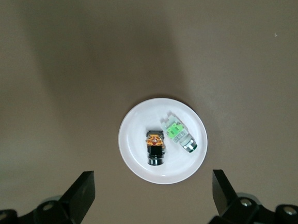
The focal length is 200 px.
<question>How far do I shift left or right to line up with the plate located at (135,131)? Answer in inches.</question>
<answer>Estimate: 2.1in to the left.</answer>
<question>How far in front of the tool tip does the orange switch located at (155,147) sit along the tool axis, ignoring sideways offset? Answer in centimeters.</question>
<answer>23.4cm from the fingertips.</answer>
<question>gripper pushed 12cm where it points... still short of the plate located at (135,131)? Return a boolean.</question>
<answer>True</answer>
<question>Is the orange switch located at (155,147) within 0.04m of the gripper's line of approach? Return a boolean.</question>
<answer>False</answer>
